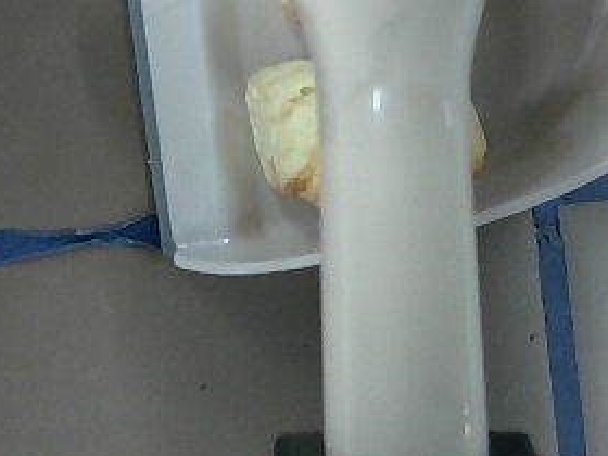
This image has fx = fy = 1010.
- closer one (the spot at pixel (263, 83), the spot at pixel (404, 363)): spot at pixel (404, 363)
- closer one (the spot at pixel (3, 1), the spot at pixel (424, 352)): spot at pixel (424, 352)
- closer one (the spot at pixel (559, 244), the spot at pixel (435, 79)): spot at pixel (435, 79)
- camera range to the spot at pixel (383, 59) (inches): 5.8
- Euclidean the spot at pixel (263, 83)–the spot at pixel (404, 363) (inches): 5.5
